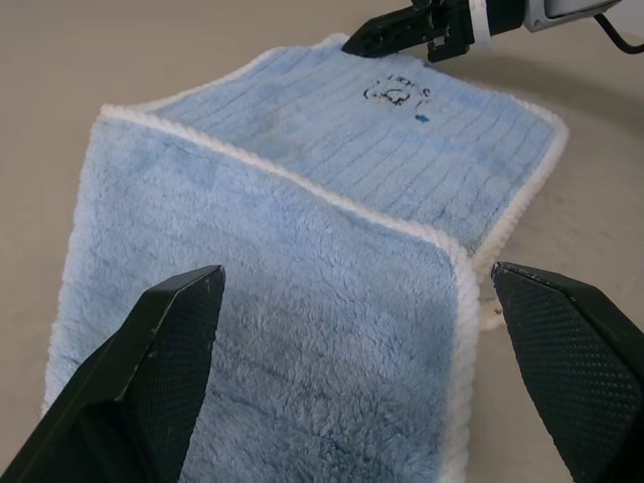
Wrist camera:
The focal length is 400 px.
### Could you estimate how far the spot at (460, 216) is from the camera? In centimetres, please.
21 centimetres.

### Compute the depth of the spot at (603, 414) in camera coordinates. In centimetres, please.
Depth: 6 centimetres.

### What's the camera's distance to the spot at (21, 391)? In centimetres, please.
Close to 13 centimetres.

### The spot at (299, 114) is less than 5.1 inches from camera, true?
No

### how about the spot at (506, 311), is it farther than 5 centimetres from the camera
Yes

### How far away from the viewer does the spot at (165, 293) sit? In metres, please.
Its depth is about 0.08 metres.

